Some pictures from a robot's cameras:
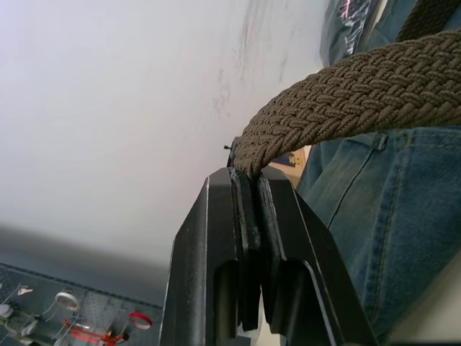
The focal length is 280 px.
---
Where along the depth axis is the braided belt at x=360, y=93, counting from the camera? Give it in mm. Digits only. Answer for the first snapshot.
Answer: 70
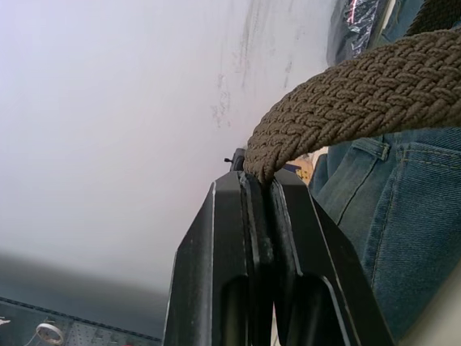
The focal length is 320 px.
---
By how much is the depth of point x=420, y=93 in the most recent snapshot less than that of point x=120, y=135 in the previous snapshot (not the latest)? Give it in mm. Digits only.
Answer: 711
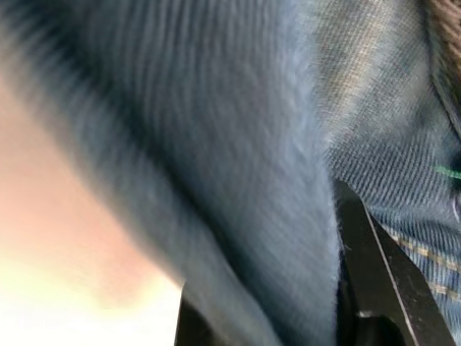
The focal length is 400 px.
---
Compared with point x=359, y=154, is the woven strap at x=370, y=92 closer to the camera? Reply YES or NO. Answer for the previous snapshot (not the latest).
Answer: YES
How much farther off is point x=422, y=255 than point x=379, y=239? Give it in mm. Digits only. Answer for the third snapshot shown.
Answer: 33
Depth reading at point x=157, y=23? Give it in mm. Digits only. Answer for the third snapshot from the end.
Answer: 601
